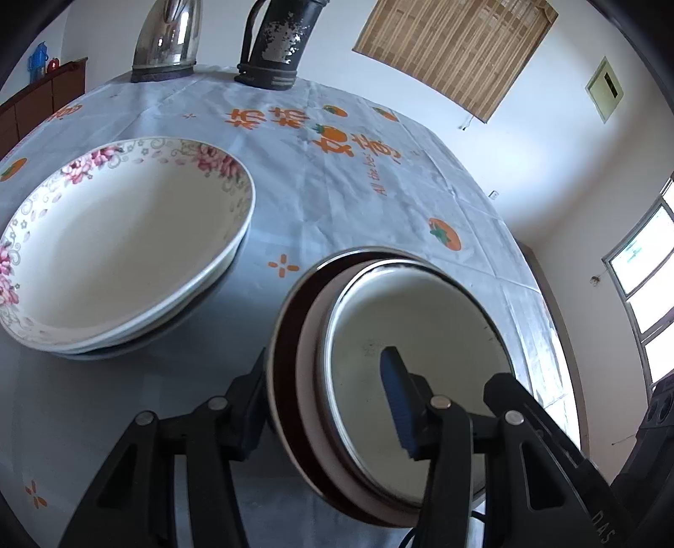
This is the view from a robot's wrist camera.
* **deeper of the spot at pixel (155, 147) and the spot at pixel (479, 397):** spot at pixel (155, 147)
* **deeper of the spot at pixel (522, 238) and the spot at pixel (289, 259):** spot at pixel (522, 238)
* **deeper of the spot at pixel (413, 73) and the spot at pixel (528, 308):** spot at pixel (413, 73)
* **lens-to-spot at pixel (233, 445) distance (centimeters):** 6
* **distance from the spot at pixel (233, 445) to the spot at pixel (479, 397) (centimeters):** 13
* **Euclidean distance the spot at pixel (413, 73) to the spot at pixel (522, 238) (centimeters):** 237
